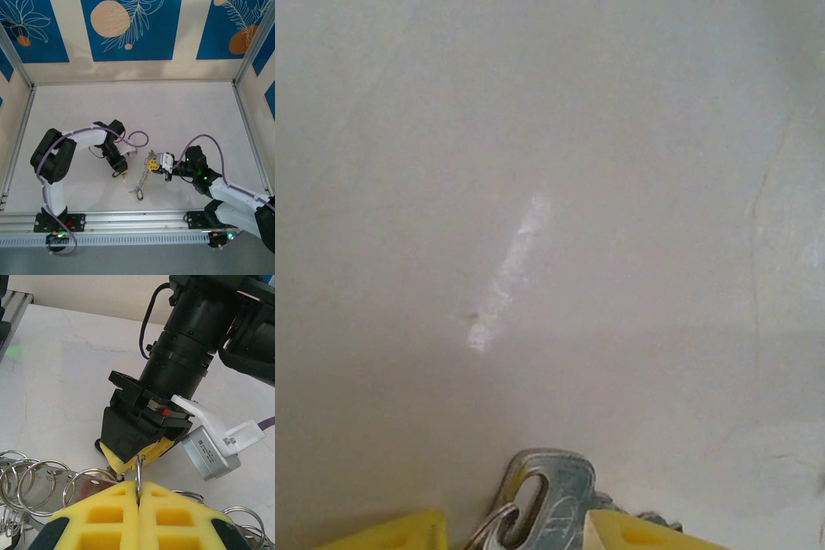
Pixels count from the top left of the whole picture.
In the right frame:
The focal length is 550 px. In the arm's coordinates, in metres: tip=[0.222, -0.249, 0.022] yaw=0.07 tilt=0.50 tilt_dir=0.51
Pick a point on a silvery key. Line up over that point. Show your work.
Silvery key: at (549, 505)
Going straight down, the gripper lands at: (499, 518)
Offset right in the picture ≈ 0.010 m
Offset up in the picture ≈ 0.000 m
Picture right, in the arm's axes = (cos(yaw), sin(yaw)) = (cos(0.07), sin(0.07)) = (0.998, 0.070)
Picture up, in the arm's axes = (-sin(yaw), cos(yaw)) = (-0.070, 0.998)
Move = offset right × picture right + offset up × picture up = 0.010 × (0.998, 0.070) + 0.000 × (-0.070, 0.998) = (0.010, 0.001) m
New position = tip + move = (0.222, -0.249) + (0.010, 0.001) = (0.232, -0.248) m
Length of the move = √(0.010² + 0.001²) = 0.010 m
Already lined up (within 0.02 m)? 0.010 < 0.02, so yes
